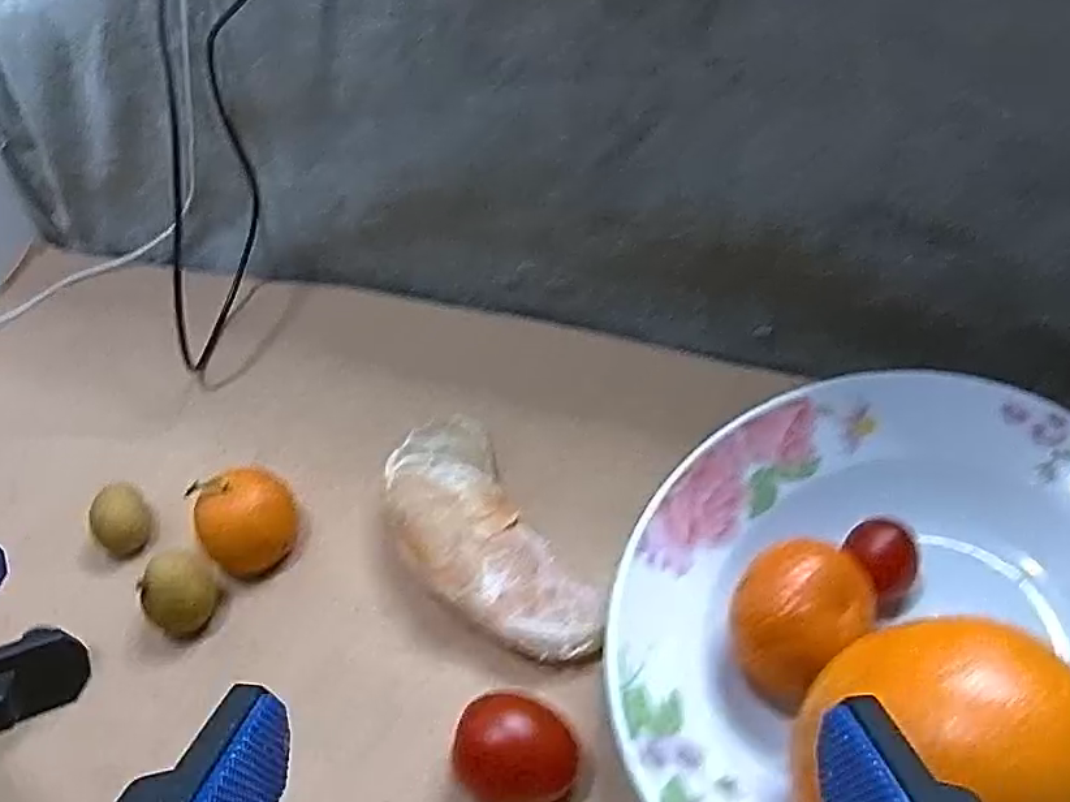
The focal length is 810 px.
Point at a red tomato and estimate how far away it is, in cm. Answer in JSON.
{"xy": [516, 750], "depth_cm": 18.7}
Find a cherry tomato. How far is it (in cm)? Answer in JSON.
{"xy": [885, 553], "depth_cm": 20.6}
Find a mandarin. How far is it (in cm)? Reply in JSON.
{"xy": [244, 521], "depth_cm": 24.7}
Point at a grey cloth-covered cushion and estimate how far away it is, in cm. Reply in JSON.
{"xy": [801, 98], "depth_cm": 20.8}
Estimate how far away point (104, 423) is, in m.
0.326
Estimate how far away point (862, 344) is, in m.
0.266
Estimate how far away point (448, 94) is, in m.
0.261
